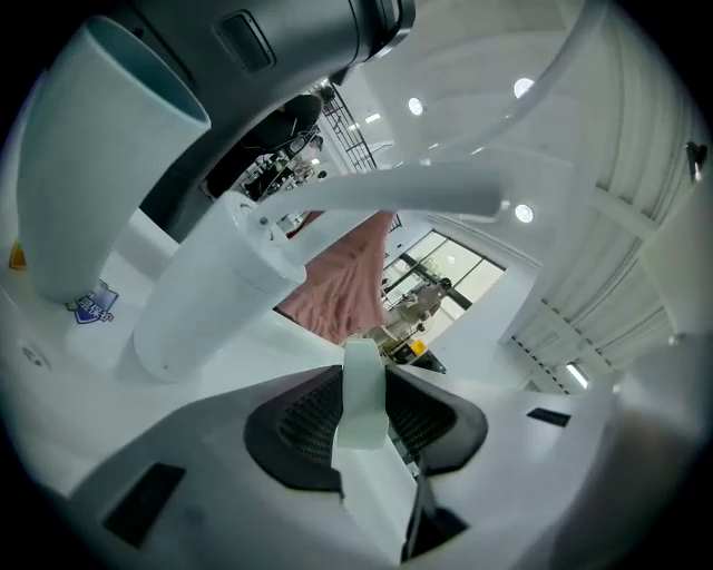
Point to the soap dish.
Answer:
[361,404]

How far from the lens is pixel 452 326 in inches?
156.42

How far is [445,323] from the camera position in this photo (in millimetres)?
4303

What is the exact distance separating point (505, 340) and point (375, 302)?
4.339 meters

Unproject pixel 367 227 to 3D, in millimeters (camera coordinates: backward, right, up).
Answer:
(-549, 26, 191)

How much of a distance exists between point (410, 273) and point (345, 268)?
5.518 metres

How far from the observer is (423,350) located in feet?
12.551

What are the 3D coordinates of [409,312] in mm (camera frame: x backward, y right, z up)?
(-2208, 677, -379)

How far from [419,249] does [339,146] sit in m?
4.518

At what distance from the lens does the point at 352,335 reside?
3.000 feet

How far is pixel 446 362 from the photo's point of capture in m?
3.590

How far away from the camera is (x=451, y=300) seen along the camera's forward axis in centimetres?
461.8

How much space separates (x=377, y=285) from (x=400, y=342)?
3805 millimetres

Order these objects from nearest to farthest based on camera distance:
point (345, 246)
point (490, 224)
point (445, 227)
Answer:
point (345, 246), point (490, 224), point (445, 227)

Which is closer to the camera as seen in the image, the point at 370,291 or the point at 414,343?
the point at 370,291

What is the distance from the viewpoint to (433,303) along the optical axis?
2.215m

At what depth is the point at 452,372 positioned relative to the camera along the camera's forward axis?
3.411 metres

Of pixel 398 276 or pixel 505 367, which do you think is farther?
pixel 398 276
